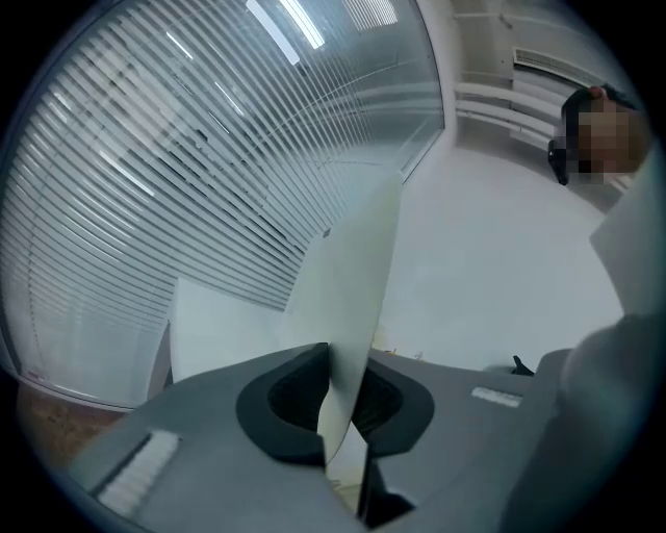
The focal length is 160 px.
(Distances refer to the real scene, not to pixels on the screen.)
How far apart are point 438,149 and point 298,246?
4.083ft

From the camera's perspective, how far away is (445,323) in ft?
2.106

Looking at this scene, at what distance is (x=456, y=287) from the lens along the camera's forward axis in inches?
26.86

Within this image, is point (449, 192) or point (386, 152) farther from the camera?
point (449, 192)

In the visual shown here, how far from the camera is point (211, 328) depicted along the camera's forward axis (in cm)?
32.9

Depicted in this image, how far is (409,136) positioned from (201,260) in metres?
1.065

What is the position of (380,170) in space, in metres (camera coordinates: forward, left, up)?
(0.636, -0.213, 0.434)

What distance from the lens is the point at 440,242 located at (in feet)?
2.668

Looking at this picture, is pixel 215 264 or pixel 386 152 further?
pixel 386 152

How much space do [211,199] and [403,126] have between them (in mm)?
868

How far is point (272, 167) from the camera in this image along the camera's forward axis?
1.122 feet

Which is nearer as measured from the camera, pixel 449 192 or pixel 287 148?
pixel 287 148

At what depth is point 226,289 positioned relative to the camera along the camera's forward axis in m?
0.403

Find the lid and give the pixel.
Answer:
(357,264)

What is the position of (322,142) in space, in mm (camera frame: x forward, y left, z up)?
(392, 34, 363)

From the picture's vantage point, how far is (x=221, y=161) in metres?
0.258

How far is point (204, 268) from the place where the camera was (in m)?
0.334

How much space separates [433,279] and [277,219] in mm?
796
